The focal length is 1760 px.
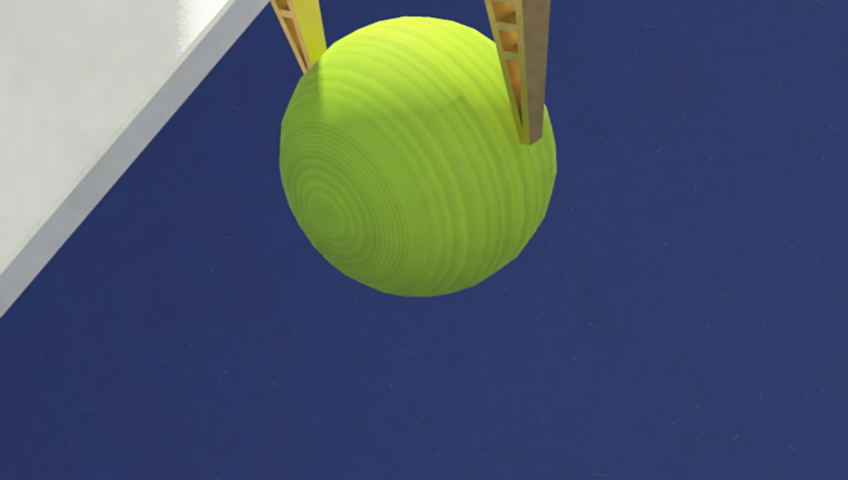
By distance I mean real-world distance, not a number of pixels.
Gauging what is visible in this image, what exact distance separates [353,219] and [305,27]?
7.5cm

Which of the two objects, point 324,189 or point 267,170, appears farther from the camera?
point 267,170

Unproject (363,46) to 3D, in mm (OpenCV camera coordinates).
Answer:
(-17, -55, 502)

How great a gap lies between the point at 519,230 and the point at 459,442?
910mm

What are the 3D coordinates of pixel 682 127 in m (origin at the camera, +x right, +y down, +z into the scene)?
(0.222, -0.097, 1.511)

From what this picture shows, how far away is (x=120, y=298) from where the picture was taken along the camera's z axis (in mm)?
1472

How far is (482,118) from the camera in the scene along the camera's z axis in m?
0.489

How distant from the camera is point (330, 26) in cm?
157.4

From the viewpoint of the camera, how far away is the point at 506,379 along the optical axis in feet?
4.665

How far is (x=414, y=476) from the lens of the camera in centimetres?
139.1

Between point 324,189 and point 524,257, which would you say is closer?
point 324,189

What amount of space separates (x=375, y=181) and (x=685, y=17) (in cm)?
111.2

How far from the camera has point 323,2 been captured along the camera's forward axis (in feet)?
5.201

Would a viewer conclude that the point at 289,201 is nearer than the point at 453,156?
No

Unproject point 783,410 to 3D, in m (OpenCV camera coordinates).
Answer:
(0.285, 0.135, 1.398)

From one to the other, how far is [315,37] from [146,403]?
0.929 meters

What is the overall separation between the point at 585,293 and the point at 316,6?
93.2 cm

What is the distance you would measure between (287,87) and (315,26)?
3.328ft

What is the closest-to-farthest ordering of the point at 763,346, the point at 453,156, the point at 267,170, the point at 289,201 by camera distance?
1. the point at 453,156
2. the point at 289,201
3. the point at 763,346
4. the point at 267,170

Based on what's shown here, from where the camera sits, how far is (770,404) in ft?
4.594

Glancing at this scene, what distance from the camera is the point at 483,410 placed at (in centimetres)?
141.2

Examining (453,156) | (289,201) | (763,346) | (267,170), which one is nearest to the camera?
(453,156)

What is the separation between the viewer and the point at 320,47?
0.545 metres
